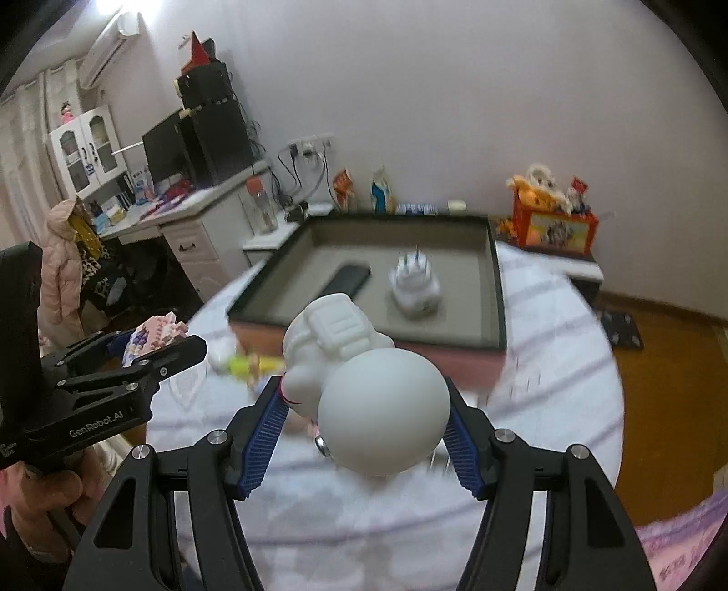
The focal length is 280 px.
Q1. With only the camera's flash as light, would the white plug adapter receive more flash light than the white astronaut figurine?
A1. No

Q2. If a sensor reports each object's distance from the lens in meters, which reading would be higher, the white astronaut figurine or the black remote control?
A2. The black remote control

